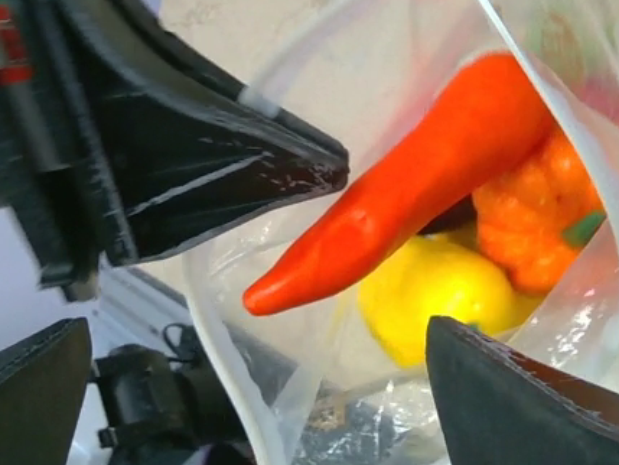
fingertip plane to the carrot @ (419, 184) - 7.8 cm
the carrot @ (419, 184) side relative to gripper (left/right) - right
